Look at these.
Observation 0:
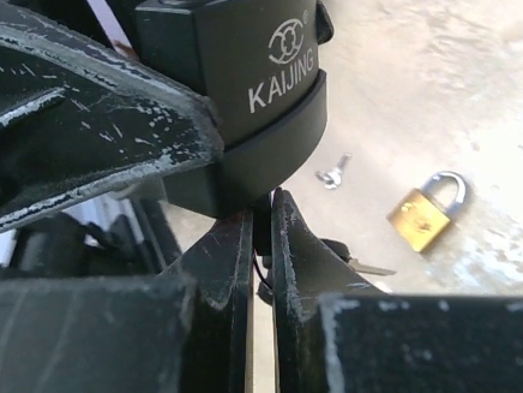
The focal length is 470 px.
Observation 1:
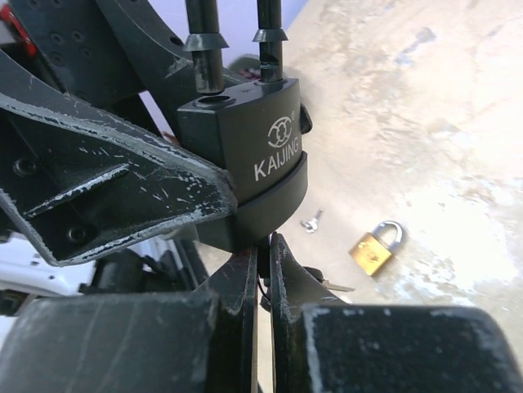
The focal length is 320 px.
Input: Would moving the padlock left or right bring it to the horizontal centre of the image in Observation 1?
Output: left
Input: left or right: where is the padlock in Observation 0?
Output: right
